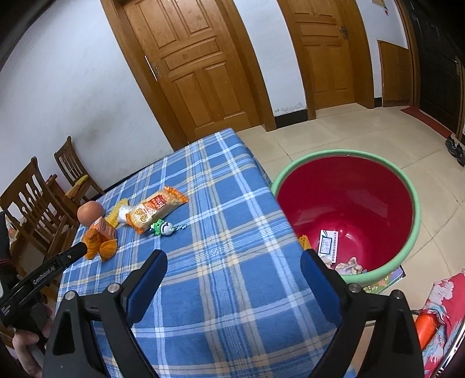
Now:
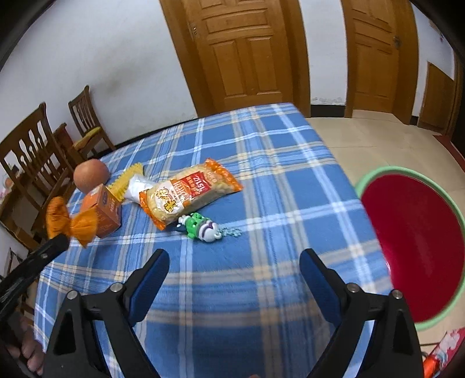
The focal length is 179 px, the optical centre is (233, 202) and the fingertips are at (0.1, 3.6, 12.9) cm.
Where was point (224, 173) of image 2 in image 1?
[176, 193]
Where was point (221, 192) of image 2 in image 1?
[174, 205]
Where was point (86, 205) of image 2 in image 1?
[91, 232]
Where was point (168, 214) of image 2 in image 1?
[143, 223]
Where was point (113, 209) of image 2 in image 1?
[110, 233]
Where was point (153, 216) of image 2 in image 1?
[135, 226]
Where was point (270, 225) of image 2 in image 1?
[203, 217]
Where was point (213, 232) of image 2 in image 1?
[169, 227]
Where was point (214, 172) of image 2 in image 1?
[169, 193]
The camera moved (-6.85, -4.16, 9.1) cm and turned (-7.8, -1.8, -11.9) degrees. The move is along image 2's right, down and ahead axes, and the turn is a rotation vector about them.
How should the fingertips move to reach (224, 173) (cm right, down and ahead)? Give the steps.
Match in image 1: (176, 193)
Lens distortion: too large to triangulate
Depth ≈ 19.9 cm
Right of the camera = (x - centre x) × depth / focal length = (224 - 233) × 19.9 / 179 = -1.0 cm
Down from the camera = (y - centre y) × depth / focal length = (173 - 202) × 19.9 / 179 = -3.2 cm
From the fingertips = (right, down, depth) - fingertips = (-1.0, -3.2, 19.9) - (0.1, 3.6, 12.9) = (-1.1, -6.8, 7.0) cm
Is that point where the fingertips would close? no
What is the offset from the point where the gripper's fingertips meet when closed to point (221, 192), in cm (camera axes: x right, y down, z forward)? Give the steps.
Match in image 1: (174, 205)
Lens distortion: too large to triangulate
Depth ≈ 18.8 cm
Right of the camera = (x - centre x) × depth / focal length = (221 - 233) × 18.8 / 179 = -1.3 cm
Down from the camera = (y - centre y) × depth / focal length = (192 - 202) × 18.8 / 179 = -1.1 cm
From the fingertips = (right, down, depth) - fingertips = (-1.3, -1.1, 18.8) - (0.1, 3.6, 12.9) = (-1.4, -4.7, 5.9) cm
Is that point where the fingertips would close? no
